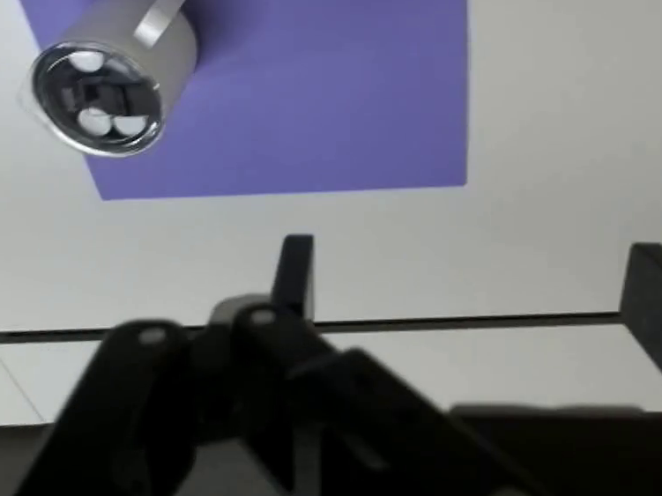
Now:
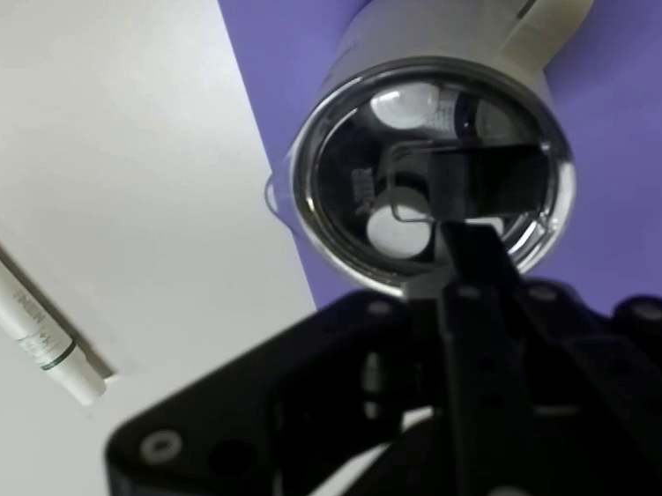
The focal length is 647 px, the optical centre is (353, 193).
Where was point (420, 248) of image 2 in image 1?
[107, 130]
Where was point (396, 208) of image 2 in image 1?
[89, 109]
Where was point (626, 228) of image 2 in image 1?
[265, 134]
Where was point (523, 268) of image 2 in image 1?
[150, 142]
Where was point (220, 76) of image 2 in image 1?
[18, 24]
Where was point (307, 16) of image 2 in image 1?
out of view
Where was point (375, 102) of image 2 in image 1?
[70, 57]
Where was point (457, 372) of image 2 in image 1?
on the gripper
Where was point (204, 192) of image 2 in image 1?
[12, 94]
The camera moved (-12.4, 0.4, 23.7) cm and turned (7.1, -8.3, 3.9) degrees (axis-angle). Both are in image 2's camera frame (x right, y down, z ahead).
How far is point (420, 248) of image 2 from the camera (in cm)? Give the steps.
In image 1: (107, 130)
Lens distortion: small
Corrected for the turn = (107, 130) rotated by (-7.1, 8.3, -3.9) degrees = (209, 224)
Shift in x = 209 − 420 = -211 px
Pixels from centre = 209 − 353 = -144 px
Depth = (focal length × move right − pixels from centre × move ahead) ÷ shift = (647 × (-12.4) − (-144) × 23.7) ÷ (-211) = (-8022.8 − (-3412.8)) ÷ (-211) = -4610 ÷ (-211) = 21.8 cm
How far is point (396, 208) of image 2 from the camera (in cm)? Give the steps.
In image 1: (89, 109)
Lens distortion: small
Corrected for the turn = (89, 109) rotated by (-7.1, 8.3, -3.9) degrees = (192, 206)
Shift in x = 192 − 396 = -204 px
Pixels from centre = 192 − 353 = -161 px
Depth = (focal length × move right − pixels from centre × move ahead) ÷ shift = (647 × (-12.4) − (-161) × 23.7) ÷ (-204) = (-8022.8 − (-3815.7)) ÷ (-204) = -4207.1 ÷ (-204) = 20.6 cm
